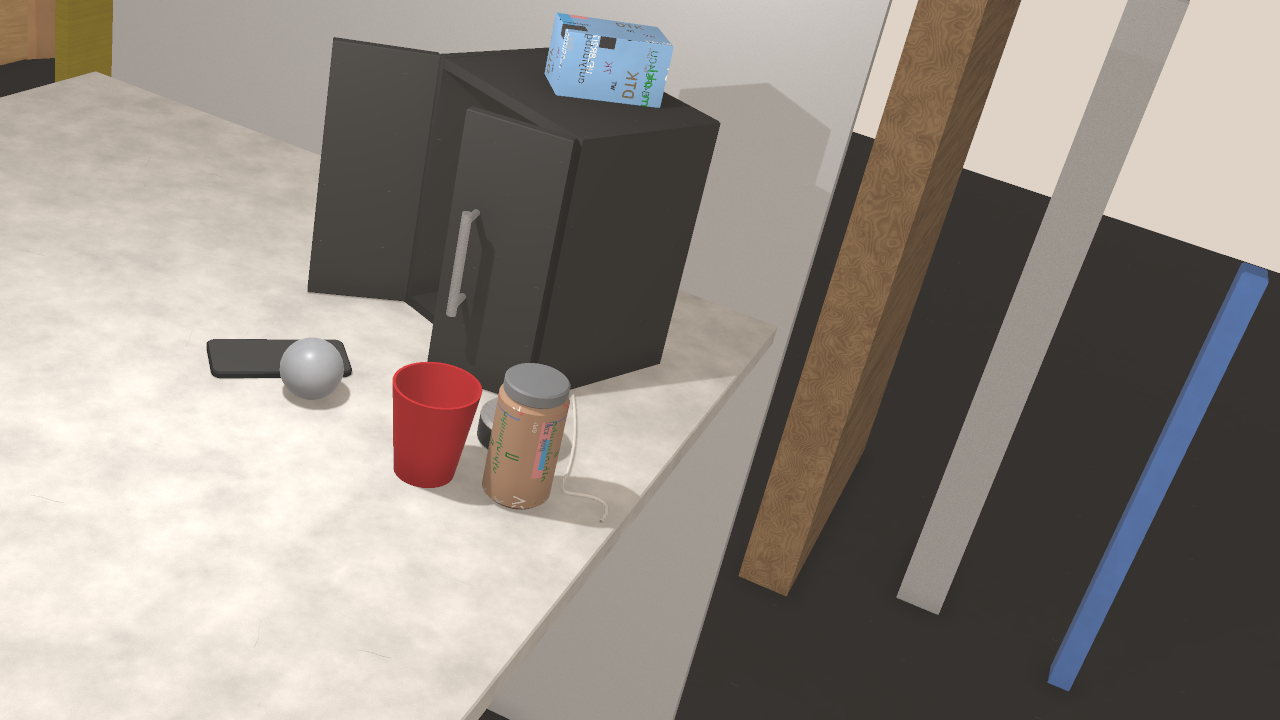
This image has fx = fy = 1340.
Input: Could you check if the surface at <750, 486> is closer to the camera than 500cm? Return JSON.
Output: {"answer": true}
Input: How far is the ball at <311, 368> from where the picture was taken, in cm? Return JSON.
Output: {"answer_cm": 140}
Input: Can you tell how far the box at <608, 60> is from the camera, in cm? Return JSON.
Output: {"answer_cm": 148}
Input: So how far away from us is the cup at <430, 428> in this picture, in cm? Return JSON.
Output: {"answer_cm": 130}
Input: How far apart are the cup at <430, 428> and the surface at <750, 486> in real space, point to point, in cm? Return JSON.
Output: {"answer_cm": 199}
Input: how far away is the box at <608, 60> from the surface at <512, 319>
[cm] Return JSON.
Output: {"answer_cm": 31}
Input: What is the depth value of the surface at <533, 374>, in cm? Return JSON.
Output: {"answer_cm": 132}
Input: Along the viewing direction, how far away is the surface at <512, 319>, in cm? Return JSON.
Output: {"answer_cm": 149}
